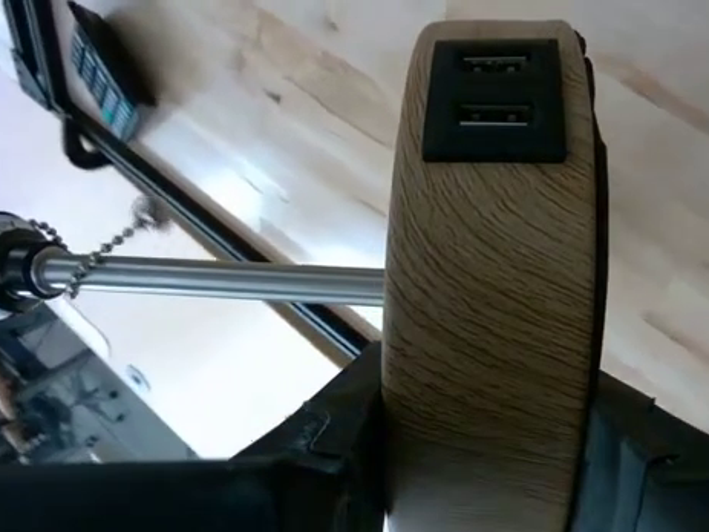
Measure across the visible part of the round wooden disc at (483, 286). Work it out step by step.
True size ≈ 3.4 cm
Edges: (385, 286), (605, 286)
Apparent size = 605 - 385 = 220 px
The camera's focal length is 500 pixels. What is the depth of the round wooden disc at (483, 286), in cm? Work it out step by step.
Distance = focal length × true size / apparent size = 500 × 3.4 / 220 = 7.7 cm
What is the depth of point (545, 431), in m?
0.078
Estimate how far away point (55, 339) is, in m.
3.441
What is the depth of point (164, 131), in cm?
59.9
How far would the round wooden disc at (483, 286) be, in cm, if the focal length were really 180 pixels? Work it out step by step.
Distance = focal length × true size / apparent size = 180 × 3.4 / 220 = 2.8 cm
